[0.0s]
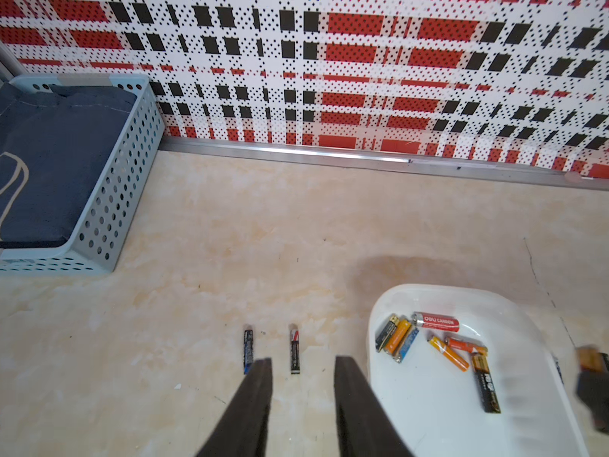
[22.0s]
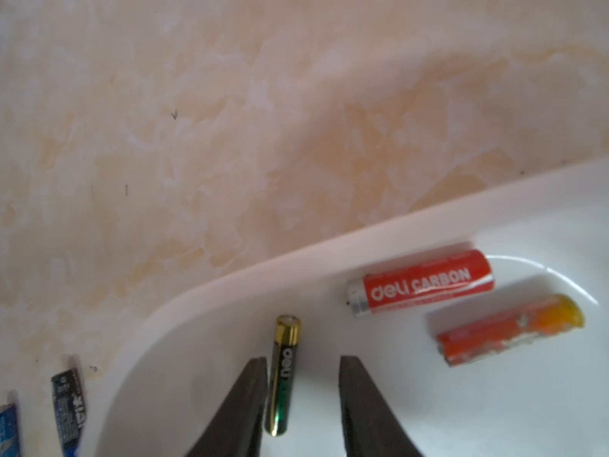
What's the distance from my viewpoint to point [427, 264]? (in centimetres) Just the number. 9.6
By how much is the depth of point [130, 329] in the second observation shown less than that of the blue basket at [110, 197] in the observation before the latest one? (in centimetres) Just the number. 18.0
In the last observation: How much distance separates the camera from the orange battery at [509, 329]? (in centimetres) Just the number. 9.0
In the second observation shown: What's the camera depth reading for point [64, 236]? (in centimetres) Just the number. 15.4
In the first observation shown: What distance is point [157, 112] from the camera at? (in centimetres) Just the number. 43.6
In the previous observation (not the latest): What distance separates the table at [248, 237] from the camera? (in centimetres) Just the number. 36.6
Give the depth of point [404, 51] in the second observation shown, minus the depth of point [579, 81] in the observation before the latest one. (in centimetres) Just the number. -25.4
